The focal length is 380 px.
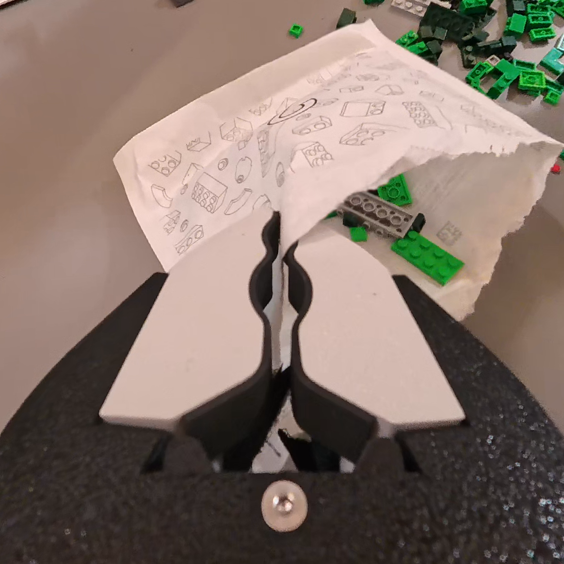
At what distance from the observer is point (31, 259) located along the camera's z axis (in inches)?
8.99

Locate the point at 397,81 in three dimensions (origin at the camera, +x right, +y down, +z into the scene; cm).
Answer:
(5.5, -9.8, 17.4)

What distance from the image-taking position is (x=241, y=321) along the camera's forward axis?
0.275 feet

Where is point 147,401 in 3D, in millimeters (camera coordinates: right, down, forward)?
(-24, 20, 69)

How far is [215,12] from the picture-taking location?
0.26 meters

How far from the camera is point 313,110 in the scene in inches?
6.37

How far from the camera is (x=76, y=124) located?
0.24m

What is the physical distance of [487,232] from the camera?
0.581 ft

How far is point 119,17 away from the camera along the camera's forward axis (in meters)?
0.26

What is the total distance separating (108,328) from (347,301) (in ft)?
0.17

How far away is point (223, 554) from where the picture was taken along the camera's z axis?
0.05 meters

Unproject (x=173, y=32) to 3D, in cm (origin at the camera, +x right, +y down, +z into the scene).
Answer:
(-8.0, -18.3, 25.9)

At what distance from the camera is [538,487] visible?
0.06 m

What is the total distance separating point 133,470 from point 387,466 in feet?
0.12
